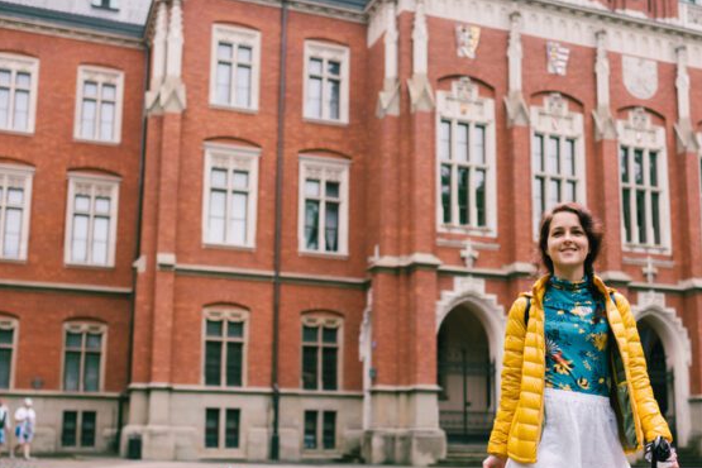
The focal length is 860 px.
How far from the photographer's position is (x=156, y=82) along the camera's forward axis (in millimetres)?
25992

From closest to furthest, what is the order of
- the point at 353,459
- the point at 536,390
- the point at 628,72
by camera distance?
the point at 536,390
the point at 353,459
the point at 628,72

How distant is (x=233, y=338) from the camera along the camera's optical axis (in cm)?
2525

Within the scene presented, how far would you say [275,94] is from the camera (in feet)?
88.9

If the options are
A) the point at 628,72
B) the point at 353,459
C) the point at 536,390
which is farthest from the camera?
the point at 628,72

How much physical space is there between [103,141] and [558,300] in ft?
85.8

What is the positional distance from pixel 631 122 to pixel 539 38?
13.9 feet

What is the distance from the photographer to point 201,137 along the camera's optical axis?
26.0 metres

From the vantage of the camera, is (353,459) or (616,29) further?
(616,29)

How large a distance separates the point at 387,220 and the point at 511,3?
8.21 m

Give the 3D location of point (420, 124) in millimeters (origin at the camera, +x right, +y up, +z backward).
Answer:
(2006, 3108, -24996)

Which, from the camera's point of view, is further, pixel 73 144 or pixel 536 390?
pixel 73 144

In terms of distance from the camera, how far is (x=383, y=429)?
76.8ft

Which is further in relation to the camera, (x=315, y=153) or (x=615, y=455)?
(x=315, y=153)

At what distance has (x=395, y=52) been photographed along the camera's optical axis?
85.0ft

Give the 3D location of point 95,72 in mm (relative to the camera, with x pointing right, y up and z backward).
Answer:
(-8268, 5182, -28814)

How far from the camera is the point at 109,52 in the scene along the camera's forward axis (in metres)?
29.1

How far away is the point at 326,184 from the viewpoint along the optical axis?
2716 centimetres

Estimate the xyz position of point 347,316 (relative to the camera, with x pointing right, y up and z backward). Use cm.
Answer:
(-11, -254, -2622)

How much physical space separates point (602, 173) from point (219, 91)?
12.2 m

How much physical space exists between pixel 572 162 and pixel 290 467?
13.5 m

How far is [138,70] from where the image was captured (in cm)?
2922

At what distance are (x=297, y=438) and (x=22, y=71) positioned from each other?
47.7ft
